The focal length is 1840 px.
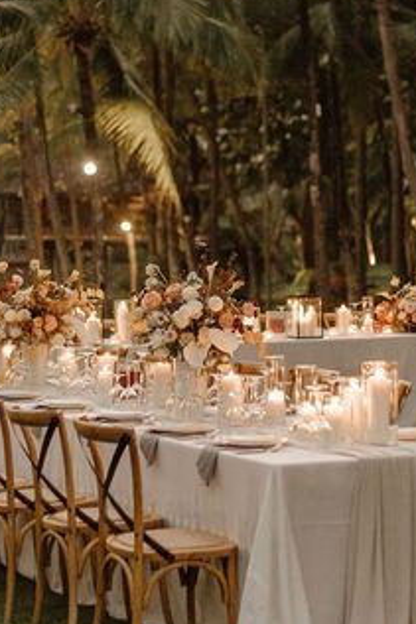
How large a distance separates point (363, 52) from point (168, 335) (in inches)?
957

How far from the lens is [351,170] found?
4410 centimetres

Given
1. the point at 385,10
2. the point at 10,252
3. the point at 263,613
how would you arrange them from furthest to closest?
the point at 10,252, the point at 385,10, the point at 263,613

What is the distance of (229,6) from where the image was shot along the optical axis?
1121 inches

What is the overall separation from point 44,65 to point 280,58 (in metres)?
7.43

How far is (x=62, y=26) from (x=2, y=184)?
25660mm

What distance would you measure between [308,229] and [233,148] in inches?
96.2

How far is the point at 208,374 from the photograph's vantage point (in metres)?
8.07

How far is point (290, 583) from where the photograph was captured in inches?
263

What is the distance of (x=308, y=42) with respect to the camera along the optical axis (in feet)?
93.2

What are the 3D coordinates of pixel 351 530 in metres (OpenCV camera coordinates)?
(0.53, 0.80, 6.78)

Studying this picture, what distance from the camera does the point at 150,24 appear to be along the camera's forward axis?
25.3 meters

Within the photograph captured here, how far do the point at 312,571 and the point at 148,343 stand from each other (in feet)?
6.01

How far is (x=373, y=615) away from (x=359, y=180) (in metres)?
29.9

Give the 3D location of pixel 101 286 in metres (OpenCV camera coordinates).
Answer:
(-1.25, -0.30, 21.65)

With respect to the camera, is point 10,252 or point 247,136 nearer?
point 247,136

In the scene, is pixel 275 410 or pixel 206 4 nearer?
pixel 275 410

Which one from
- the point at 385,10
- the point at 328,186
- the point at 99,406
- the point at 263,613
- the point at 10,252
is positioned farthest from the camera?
the point at 10,252

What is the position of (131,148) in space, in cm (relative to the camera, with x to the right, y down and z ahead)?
(-95, -203, 2272)

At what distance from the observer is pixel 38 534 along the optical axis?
790 centimetres

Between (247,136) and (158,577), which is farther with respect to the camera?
(247,136)

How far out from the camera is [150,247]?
37.9 meters

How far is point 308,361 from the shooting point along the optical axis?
1341 centimetres
